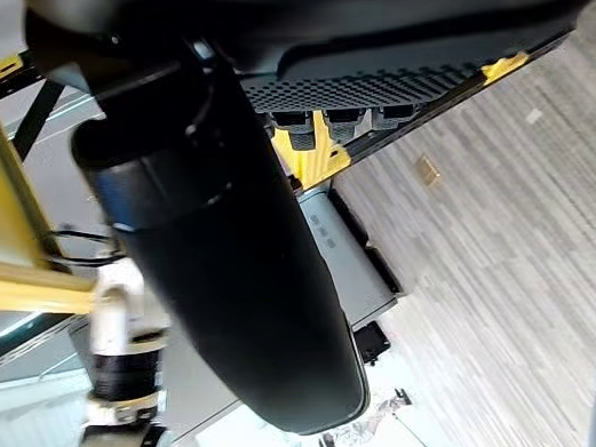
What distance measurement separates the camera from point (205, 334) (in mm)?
74

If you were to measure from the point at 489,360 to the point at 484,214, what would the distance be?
93.2cm

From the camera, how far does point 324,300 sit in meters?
0.083

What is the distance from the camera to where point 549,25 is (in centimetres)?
6.1

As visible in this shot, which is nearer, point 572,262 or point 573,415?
point 572,262

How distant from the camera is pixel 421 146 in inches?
49.52

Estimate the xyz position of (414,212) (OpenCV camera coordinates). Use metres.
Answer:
(0.538, -0.053, 1.578)

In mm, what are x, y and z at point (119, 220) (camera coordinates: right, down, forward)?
(-31, -1, 62)

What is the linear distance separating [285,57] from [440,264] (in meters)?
1.697

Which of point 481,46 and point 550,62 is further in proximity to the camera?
point 550,62

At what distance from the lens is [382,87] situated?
7.6 centimetres

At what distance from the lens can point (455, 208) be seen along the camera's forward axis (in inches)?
49.92

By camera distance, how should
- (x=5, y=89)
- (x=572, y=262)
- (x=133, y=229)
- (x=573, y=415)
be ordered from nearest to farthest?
(x=133, y=229) < (x=5, y=89) < (x=572, y=262) < (x=573, y=415)

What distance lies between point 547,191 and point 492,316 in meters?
0.749

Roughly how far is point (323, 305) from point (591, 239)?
1023mm

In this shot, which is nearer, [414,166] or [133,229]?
[133,229]

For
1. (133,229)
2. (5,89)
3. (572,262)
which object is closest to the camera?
(133,229)

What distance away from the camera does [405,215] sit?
1679 millimetres

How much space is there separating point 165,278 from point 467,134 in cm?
111.4

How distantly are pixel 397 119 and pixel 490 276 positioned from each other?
1.399 m

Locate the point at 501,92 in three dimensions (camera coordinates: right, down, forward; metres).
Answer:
(0.494, -0.319, 0.832)

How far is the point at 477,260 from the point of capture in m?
1.317

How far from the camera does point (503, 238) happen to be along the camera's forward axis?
111.3 cm
